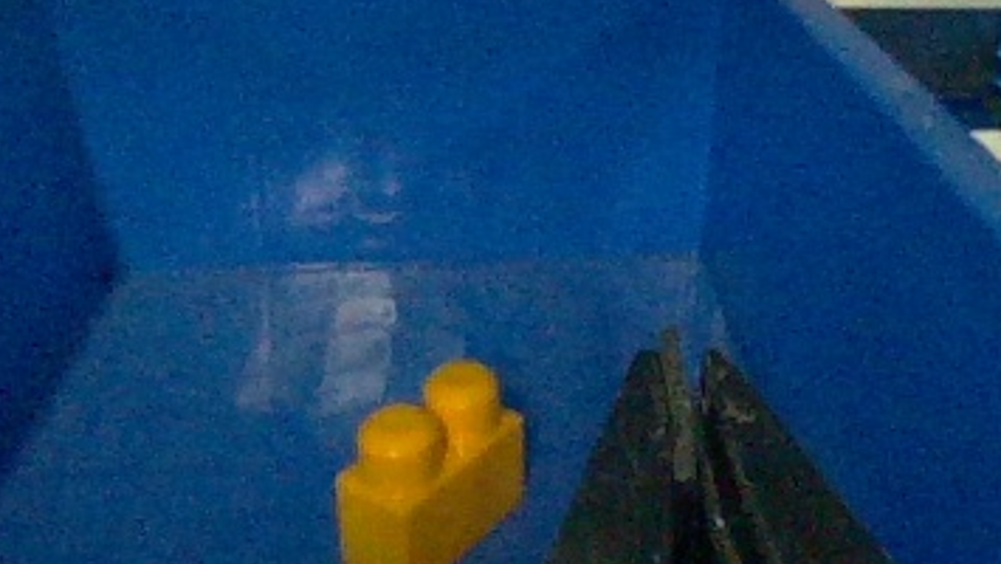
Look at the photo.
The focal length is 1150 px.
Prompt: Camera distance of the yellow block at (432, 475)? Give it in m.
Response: I'd say 0.372 m.

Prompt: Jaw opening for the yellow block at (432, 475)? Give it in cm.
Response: Close to 7.4 cm.

